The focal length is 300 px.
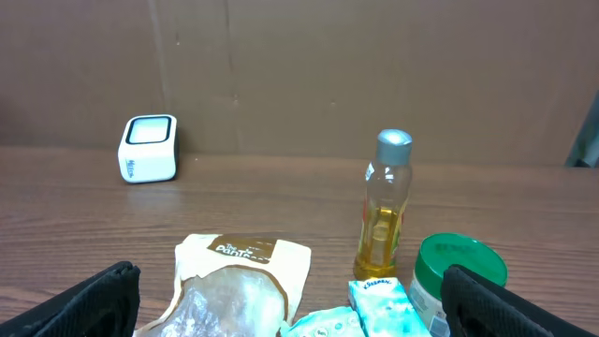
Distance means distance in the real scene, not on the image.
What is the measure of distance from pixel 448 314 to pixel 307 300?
23.7 centimetres

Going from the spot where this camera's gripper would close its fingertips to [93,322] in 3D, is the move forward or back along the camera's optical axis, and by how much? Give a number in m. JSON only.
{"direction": "back", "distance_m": 0.023}

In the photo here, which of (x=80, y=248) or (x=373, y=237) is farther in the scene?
(x=80, y=248)

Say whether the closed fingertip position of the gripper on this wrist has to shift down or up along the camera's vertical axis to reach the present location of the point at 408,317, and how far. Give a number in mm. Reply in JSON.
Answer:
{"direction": "down", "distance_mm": 91}

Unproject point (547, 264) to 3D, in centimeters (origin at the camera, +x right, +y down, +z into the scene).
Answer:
(29.6, 11.5, 35.5)

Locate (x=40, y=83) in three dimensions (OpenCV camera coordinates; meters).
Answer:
(-0.540, -0.176, 0.634)

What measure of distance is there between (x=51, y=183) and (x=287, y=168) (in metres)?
0.419

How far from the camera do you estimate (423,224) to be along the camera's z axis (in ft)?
1.397

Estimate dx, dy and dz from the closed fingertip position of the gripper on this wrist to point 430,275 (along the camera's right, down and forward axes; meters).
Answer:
(0.106, 0.051, 0.143)

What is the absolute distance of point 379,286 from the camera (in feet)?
0.932

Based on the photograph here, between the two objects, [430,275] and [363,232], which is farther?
[363,232]

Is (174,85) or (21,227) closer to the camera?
(21,227)

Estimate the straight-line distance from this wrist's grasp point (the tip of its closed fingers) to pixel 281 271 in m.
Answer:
0.239

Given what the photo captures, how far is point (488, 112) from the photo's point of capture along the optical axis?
565mm

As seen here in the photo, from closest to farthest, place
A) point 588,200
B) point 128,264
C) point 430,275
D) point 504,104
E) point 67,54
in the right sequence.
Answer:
point 128,264, point 430,275, point 588,200, point 504,104, point 67,54

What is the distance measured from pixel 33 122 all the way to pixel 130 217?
460 millimetres

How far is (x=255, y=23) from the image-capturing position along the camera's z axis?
0.536 m

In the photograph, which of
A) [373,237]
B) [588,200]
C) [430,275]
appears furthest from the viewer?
[588,200]

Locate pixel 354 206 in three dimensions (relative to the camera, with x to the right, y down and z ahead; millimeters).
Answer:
(88, 60, 467)

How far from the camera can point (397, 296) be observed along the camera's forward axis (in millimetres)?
271

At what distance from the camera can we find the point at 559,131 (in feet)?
1.860

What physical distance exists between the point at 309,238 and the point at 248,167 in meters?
0.243

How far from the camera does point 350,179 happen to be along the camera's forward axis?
54.5 centimetres

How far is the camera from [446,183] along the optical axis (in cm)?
53.3

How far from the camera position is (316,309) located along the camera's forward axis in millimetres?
298

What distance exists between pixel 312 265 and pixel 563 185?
1.613 ft

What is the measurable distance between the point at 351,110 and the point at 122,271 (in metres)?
0.546
